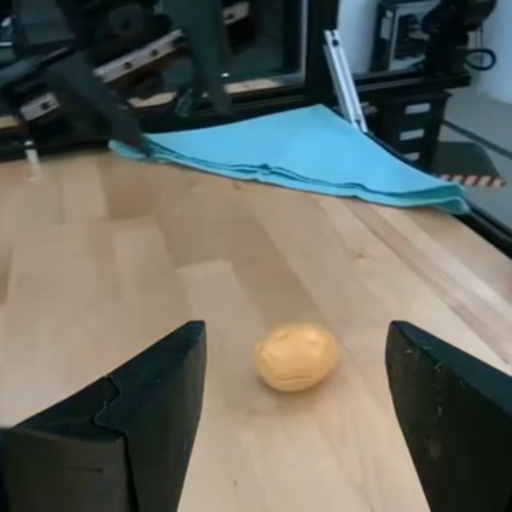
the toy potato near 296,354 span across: 6 centimetres
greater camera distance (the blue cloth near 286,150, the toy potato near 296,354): The blue cloth
